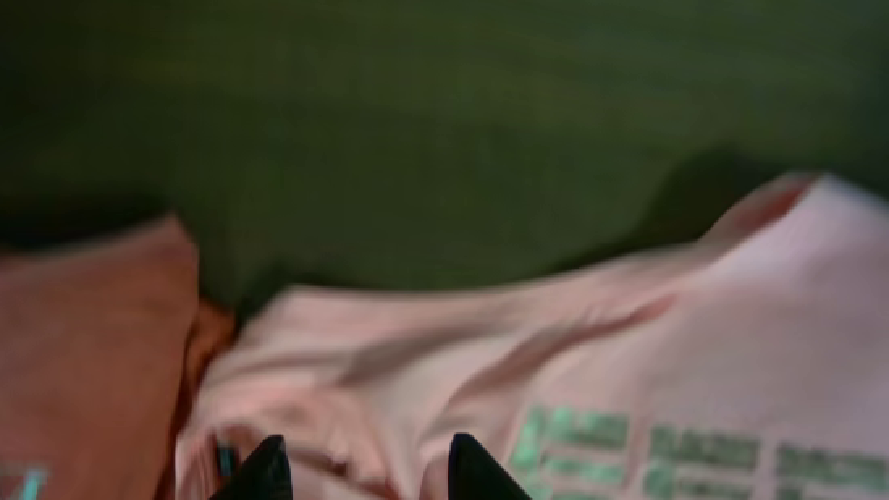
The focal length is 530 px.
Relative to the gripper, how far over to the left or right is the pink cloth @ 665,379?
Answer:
Right: 16.5 cm.
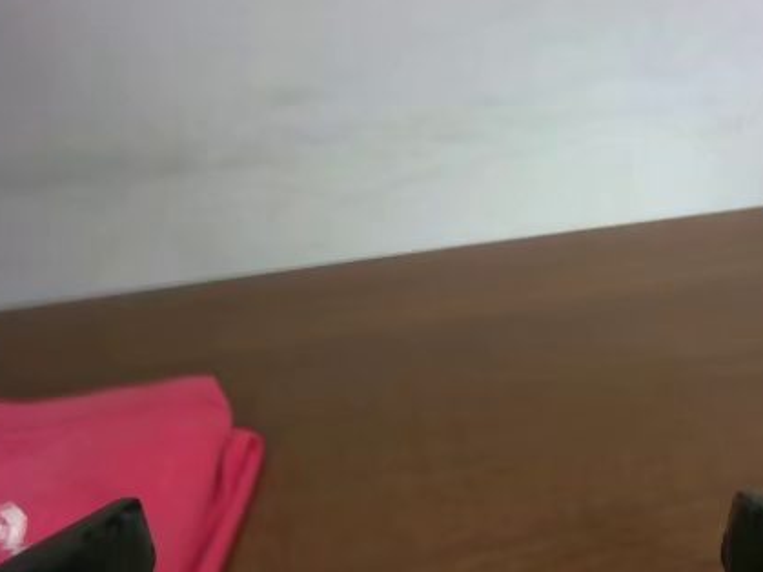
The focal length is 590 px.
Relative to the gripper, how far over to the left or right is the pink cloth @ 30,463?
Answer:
Left: 22.1 cm.
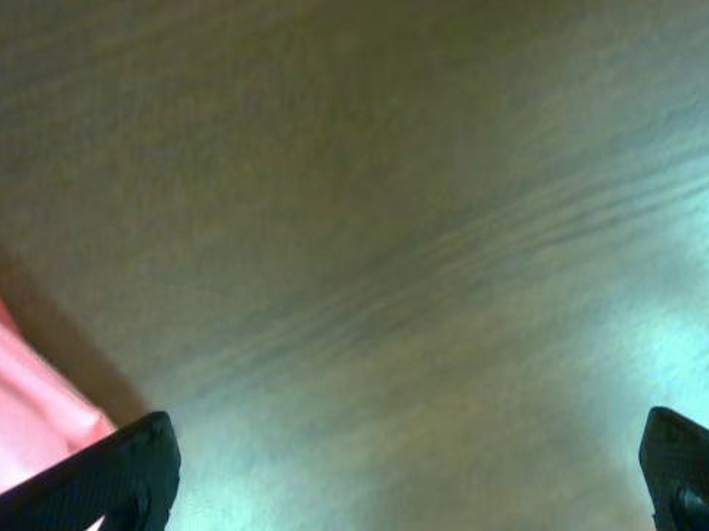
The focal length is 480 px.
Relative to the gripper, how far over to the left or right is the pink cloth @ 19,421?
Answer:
Left: 19.2 cm.
